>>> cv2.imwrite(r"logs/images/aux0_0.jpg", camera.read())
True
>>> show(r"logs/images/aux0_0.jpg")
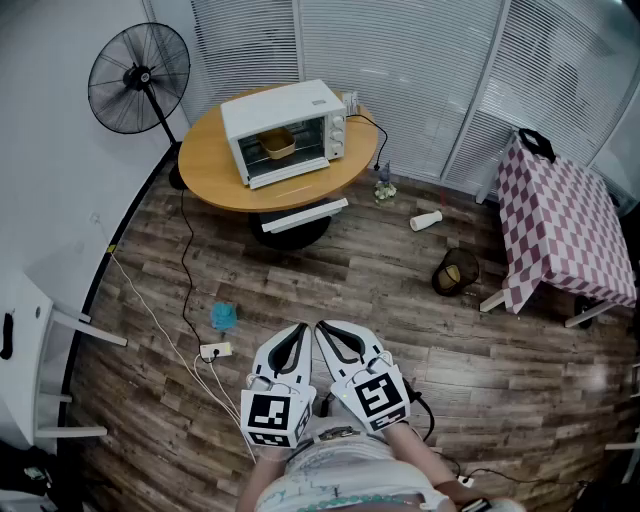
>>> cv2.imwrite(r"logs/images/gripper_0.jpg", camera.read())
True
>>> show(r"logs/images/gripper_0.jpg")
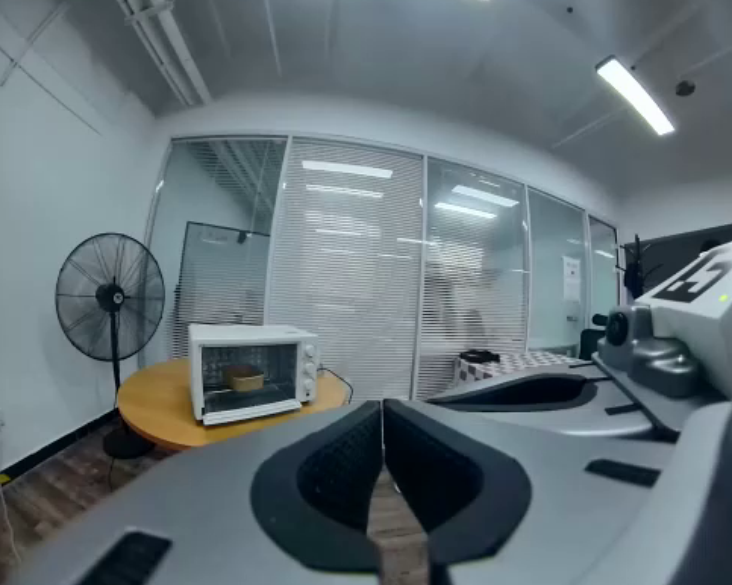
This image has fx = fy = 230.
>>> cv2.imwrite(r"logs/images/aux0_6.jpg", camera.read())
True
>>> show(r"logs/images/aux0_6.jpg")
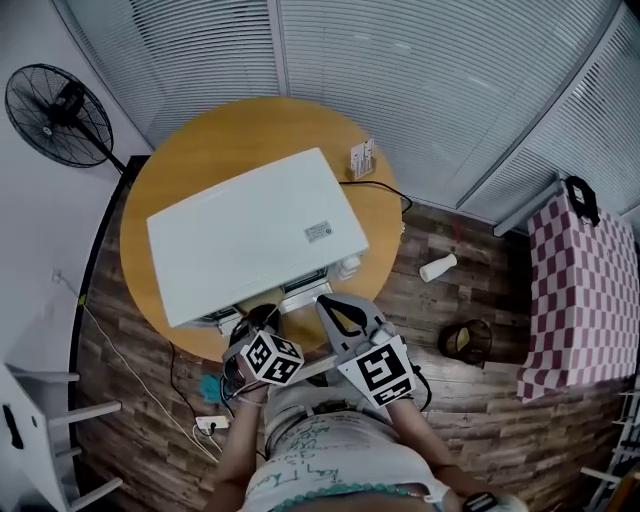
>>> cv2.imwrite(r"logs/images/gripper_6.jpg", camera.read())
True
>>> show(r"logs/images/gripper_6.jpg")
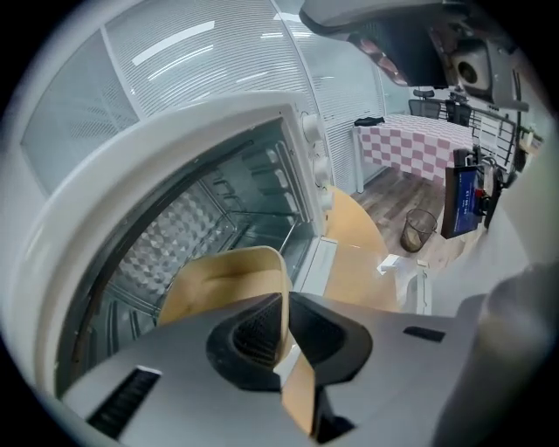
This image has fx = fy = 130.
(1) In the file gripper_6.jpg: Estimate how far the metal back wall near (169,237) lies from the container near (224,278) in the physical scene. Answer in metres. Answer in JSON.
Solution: {"answer_m": 0.17}
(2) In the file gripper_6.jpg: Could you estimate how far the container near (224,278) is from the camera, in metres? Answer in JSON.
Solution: {"answer_m": 0.17}
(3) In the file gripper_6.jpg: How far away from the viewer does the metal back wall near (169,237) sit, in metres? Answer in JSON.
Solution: {"answer_m": 0.22}
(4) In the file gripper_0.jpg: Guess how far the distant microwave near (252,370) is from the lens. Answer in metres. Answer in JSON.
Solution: {"answer_m": 0.78}
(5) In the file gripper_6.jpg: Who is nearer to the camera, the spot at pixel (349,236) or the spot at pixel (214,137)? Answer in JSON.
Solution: {"answer": "spot at pixel (214,137)"}
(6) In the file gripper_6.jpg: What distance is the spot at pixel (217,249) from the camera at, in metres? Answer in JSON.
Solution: {"answer_m": 0.33}
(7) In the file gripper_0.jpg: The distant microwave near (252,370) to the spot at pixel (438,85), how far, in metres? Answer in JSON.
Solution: {"answer_m": 2.67}
